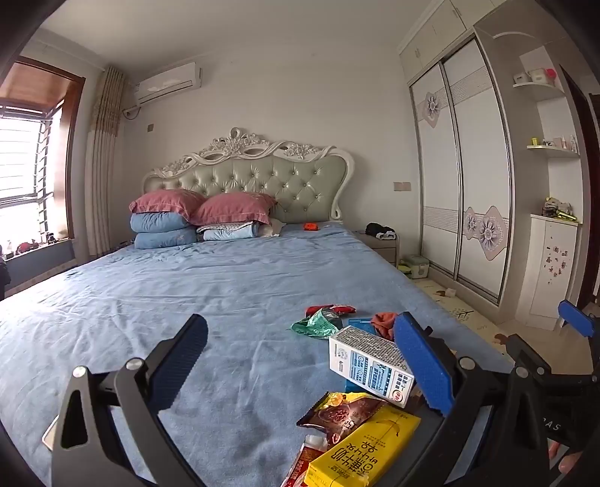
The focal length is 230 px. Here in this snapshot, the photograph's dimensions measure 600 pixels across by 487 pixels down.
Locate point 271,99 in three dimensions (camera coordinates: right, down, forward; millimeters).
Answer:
(-296, -1491, 1904)

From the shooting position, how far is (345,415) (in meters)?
0.20

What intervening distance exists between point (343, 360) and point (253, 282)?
0.53 meters

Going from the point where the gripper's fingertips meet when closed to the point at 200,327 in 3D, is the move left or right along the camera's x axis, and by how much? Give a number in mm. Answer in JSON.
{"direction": "left", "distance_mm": 49}

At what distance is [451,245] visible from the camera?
65.97 inches

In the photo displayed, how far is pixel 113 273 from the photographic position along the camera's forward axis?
2.874 feet

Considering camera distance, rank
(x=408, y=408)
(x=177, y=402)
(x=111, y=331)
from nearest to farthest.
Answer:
(x=408, y=408) → (x=177, y=402) → (x=111, y=331)

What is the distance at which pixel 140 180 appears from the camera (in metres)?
2.00

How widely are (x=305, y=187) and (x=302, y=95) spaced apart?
973mm

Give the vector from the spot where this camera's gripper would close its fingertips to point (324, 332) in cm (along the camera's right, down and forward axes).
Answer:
(4.4, 11.6, 27.6)

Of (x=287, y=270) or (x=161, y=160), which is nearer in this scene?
(x=287, y=270)

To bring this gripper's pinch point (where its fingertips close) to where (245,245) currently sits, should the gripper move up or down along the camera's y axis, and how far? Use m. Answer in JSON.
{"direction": "up", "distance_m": 0.070}

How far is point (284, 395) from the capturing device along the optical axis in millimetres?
272

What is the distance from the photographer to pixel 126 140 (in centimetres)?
190.5

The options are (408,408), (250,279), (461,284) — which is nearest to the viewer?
(408,408)

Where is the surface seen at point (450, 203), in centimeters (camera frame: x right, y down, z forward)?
(126.8, -40.0, 163.9)

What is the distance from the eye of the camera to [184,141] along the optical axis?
1.95 m

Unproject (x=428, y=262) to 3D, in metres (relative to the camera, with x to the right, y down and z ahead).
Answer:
(1.234, 0.108, 2.011)

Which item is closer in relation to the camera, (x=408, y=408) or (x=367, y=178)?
(x=408, y=408)

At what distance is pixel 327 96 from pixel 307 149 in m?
0.65

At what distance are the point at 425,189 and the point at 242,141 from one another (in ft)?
6.02

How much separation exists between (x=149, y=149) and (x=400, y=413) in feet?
9.22

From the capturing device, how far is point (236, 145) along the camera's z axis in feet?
6.38

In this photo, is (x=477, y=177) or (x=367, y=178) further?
(x=367, y=178)

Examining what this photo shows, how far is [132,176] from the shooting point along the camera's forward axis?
6.507ft

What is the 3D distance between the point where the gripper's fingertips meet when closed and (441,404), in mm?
91

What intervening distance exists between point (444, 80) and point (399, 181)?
3.761 feet
